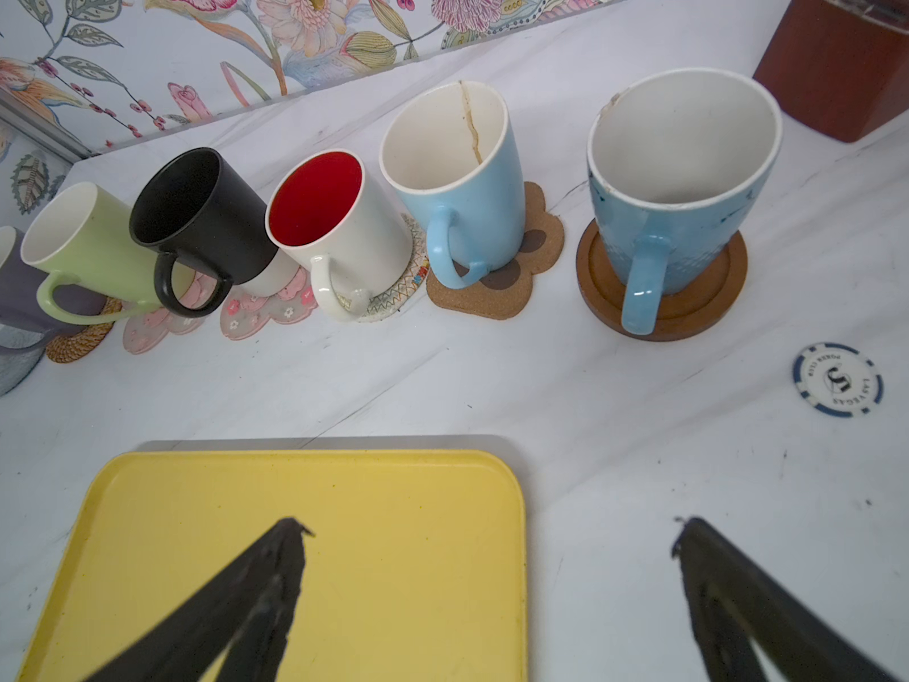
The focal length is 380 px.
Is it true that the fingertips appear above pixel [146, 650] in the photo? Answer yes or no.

Yes

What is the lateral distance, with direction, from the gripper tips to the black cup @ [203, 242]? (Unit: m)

Left: 0.216 metres

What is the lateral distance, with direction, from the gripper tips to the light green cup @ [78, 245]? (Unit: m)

Left: 0.342 metres

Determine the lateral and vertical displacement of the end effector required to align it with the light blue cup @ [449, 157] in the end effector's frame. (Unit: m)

Left: 0.023 metres and up: 0.062 metres

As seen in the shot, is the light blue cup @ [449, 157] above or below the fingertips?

Above

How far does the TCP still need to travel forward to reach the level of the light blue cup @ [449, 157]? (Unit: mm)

236 millimetres

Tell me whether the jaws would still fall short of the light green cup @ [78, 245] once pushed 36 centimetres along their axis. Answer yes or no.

No

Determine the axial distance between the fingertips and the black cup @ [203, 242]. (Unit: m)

0.230 metres

